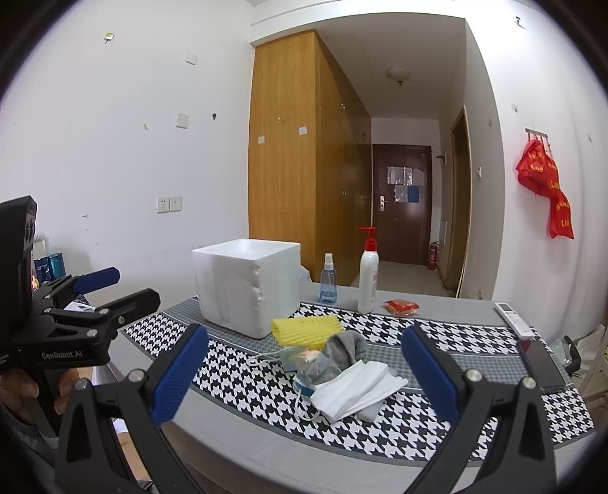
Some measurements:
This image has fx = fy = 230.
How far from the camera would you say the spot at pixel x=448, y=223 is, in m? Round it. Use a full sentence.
From the viewpoint of this photo, the spot at pixel x=448, y=223 is 2.7 meters away.

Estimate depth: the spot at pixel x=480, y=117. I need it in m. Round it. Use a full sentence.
As far as I can tell, the spot at pixel x=480, y=117 is 1.1 meters from the camera.

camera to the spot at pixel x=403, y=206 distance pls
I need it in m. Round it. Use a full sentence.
From the lens, the spot at pixel x=403, y=206 is about 3.6 meters away.

